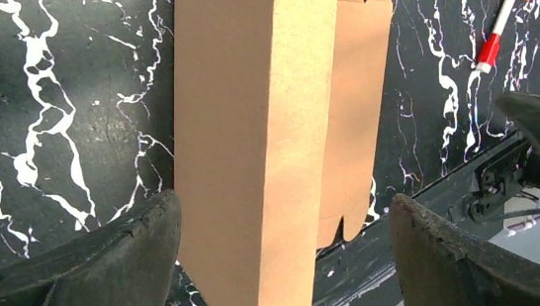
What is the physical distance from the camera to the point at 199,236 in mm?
271

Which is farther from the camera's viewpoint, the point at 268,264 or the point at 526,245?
the point at 526,245

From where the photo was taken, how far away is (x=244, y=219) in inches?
8.30

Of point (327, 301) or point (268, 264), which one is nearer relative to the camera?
point (268, 264)

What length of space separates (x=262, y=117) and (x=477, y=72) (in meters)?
0.35

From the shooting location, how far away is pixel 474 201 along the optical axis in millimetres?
508

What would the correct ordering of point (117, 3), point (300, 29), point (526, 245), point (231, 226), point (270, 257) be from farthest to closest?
point (526, 245), point (117, 3), point (231, 226), point (270, 257), point (300, 29)

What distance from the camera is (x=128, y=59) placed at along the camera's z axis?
0.28 m

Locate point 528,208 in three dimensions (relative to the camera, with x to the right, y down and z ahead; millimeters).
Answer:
(358, 77, 573)

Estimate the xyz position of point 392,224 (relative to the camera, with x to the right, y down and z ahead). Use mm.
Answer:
(40, 23, 140)

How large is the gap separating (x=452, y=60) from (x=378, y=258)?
8.66 inches

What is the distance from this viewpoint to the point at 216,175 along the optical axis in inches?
9.37

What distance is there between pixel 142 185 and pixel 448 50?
316mm

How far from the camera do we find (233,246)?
0.23 metres

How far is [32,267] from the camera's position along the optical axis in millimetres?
77

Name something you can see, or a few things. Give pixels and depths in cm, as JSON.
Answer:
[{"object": "red cap", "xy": [490, 51], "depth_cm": 43.3}]

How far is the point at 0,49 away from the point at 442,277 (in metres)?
0.25

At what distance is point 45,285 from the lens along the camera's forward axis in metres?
0.07
